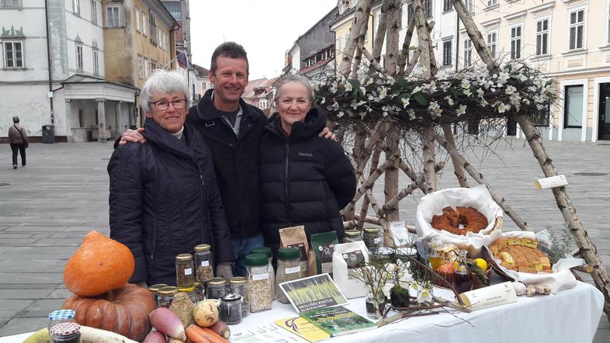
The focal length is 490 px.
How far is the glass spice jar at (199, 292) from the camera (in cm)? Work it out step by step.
Edges: (198, 281), (200, 301)
Actual span ≈ 8.2 cm
Span in the image = √((200 - 198)² + (301 - 281)²) = 20 px
Distance from the camera = focal length · actual span / span in the image = 490 · 8.2 / 20 = 200.9 cm
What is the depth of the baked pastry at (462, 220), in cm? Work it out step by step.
Edges: (430, 222), (488, 222)
Actual span ≈ 34.7 cm
Span in the image = 488 - 430 = 58 px
Distance from the camera = focal length · actual span / span in the image = 490 · 34.7 / 58 = 293.2 cm
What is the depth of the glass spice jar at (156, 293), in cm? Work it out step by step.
Edges: (165, 284), (156, 304)
Actual span ≈ 9.0 cm
Span in the image = √((165 - 156)² + (304 - 284)²) = 22 px
Distance from the camera = focal length · actual span / span in the image = 490 · 9.0 / 22 = 200.5 cm
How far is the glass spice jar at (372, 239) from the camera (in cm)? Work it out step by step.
Edges: (371, 226), (371, 251)
Actual span ≈ 13.1 cm
Span in the image = 251 - 226 = 25 px
Distance from the camera = focal length · actual span / span in the image = 490 · 13.1 / 25 = 256.8 cm
